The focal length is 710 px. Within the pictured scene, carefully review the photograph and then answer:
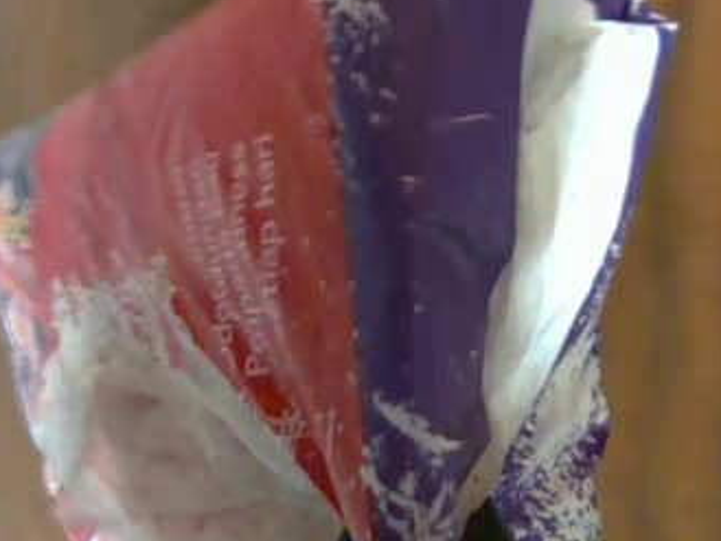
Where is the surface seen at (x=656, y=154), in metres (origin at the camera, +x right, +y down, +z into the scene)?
(0.075, -0.029, 0.175)

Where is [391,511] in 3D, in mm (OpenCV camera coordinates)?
(3, 23, 69)

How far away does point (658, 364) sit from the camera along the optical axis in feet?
0.576

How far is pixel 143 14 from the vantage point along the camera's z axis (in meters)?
0.279

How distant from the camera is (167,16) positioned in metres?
0.272

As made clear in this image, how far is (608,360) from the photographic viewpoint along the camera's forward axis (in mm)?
183

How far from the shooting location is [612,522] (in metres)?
0.183

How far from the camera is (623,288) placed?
0.180 m

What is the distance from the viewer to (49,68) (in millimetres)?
312

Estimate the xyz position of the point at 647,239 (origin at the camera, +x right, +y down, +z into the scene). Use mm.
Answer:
(73, -8, 176)

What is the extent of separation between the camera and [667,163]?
17.3 cm

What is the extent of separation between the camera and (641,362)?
7.01 inches
